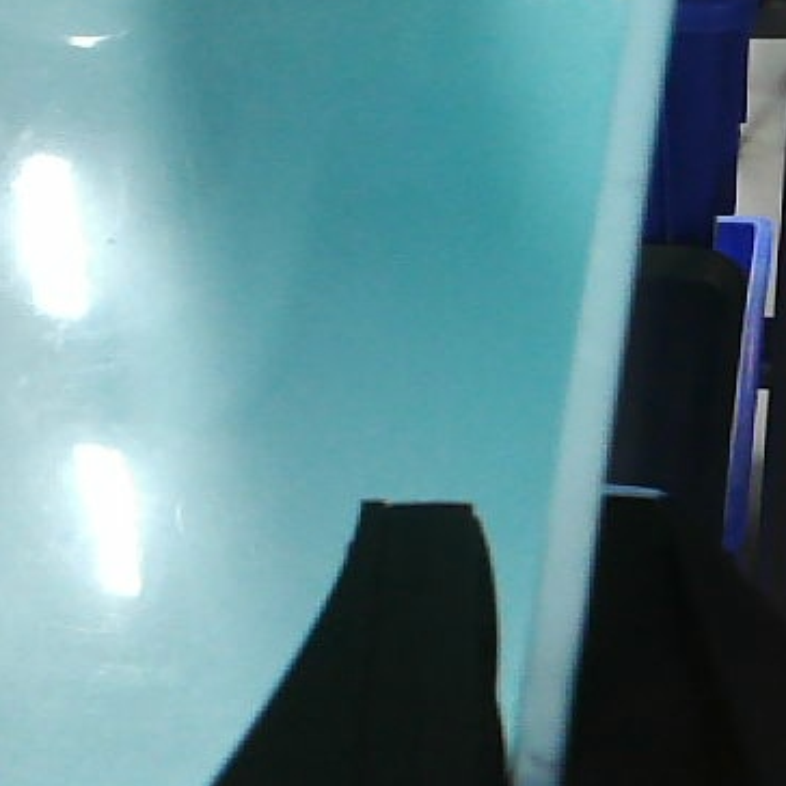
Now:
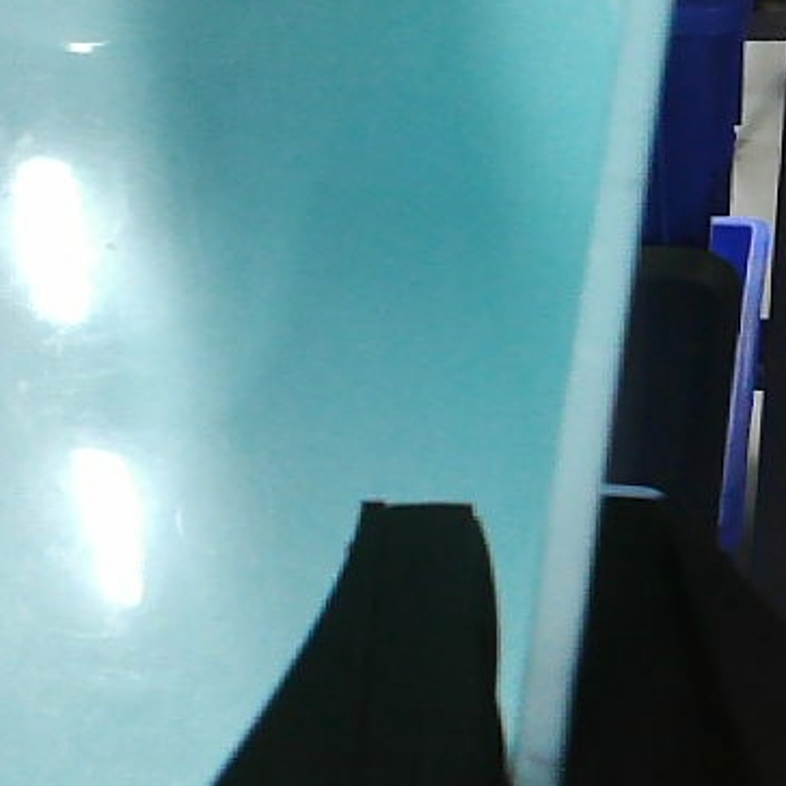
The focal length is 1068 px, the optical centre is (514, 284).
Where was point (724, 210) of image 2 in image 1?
[729, 209]
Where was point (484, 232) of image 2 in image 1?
[487, 232]
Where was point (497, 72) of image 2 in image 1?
[501, 70]
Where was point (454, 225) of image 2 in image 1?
[457, 225]
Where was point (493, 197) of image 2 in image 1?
[496, 197]
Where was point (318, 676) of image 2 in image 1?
on the gripper
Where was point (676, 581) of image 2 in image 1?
on the gripper
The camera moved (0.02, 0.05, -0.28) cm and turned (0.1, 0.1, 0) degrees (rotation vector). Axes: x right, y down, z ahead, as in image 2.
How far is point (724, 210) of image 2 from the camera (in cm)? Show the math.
In image 1: (729, 209)
Lens distortion: small
Without the rotation = (729, 209) rotated by (-0.1, -0.1, 0) degrees = (727, 211)
Shift in x = 727 - 724 = 3 px, too small to triangulate
Estimated depth ~ 57.3 cm
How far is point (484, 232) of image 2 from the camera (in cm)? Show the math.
In image 1: (487, 232)
Lens distortion: small
Without the rotation = (487, 232) rotated by (-0.1, -0.1, 0) degrees = (485, 234)
Shift in y = 234 - 232 = 2 px, too small to triangulate
Estimated depth ~ 21.4 cm
